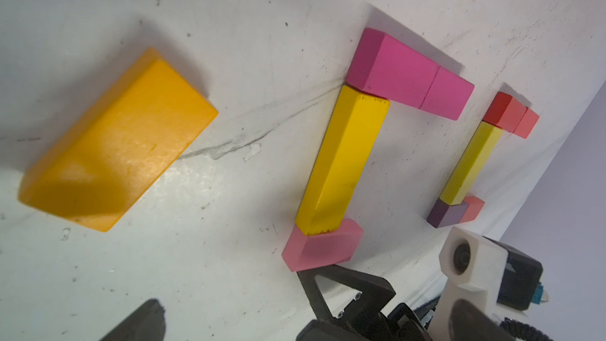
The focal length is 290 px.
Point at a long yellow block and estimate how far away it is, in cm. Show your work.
Location: (343, 162)
Opposite edges: (315, 235), (366, 94)
Apparent size = √((366 - 315)² + (235 - 94)²) = 150 px
Physical size ≈ 9.0 cm
Depth = focal length · physical size / apparent size = 290 · 9.0 / 150 = 17.4 cm
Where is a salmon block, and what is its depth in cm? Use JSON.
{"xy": [474, 206], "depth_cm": 36.1}
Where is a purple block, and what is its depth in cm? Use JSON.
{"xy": [445, 216], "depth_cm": 31.6}
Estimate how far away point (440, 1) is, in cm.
17.2
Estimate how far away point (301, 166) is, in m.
0.170
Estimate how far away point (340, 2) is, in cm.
13.4
